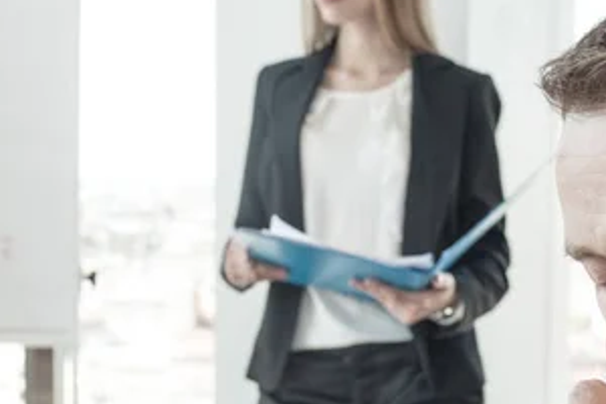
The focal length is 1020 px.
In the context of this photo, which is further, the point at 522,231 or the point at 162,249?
the point at 162,249

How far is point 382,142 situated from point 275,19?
38 cm

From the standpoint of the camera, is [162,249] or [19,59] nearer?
[19,59]

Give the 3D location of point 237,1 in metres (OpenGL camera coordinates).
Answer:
(-0.15, 0.45, -2.35)

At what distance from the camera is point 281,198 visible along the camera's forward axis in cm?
226

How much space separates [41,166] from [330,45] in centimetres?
69

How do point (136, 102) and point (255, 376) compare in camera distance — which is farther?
point (136, 102)

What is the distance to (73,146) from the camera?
2.23 metres

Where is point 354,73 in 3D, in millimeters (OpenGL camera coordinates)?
(115, 284, -2296)

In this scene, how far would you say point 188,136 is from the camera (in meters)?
2.82

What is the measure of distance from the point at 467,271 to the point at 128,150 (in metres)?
1.13

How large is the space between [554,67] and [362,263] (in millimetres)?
1250

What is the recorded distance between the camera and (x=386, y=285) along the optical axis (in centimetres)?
215

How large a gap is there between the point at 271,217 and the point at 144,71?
2.73ft

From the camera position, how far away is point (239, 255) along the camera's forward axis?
2.26 meters

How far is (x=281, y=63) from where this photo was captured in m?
2.34

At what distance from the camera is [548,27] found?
7.61 ft

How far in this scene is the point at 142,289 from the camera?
3.01 meters

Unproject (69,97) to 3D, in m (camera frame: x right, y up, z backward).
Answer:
(-0.51, 0.23, -2.24)

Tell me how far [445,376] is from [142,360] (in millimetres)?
1166

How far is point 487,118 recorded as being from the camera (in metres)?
2.27
